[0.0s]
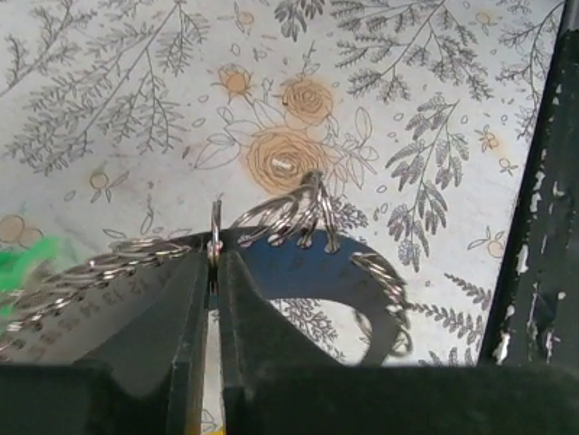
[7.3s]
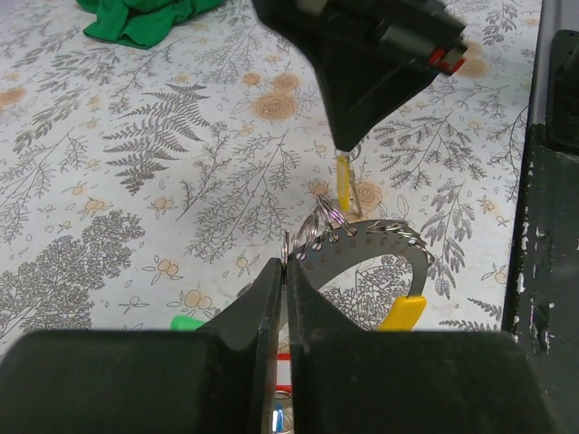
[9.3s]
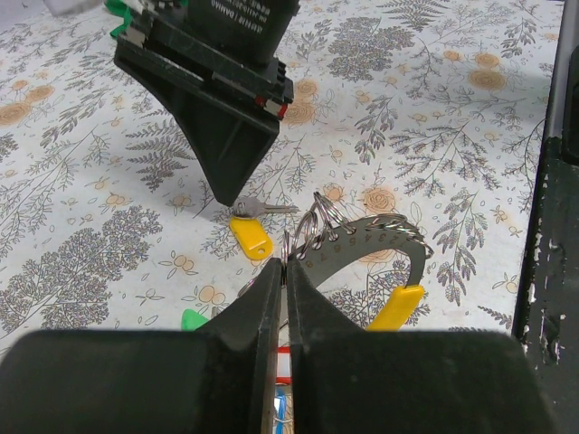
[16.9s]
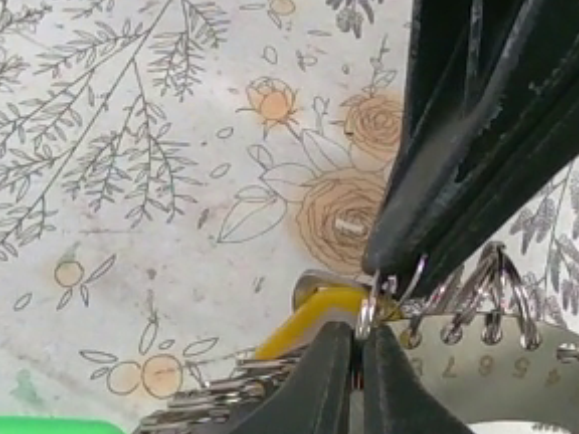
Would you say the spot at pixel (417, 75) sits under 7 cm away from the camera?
No.
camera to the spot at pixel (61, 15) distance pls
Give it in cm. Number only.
28.5
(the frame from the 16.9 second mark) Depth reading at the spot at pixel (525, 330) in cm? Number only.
14.7
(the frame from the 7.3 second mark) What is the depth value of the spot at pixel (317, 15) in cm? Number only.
14.6
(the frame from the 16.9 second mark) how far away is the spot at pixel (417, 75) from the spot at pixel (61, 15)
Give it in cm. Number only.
16.6
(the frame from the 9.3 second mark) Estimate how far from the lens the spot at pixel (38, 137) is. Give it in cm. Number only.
36.0
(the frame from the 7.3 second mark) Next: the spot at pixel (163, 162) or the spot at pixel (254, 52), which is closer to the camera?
spot at pixel (163, 162)
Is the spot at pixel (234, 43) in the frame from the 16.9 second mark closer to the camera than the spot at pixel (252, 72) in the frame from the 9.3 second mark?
No.
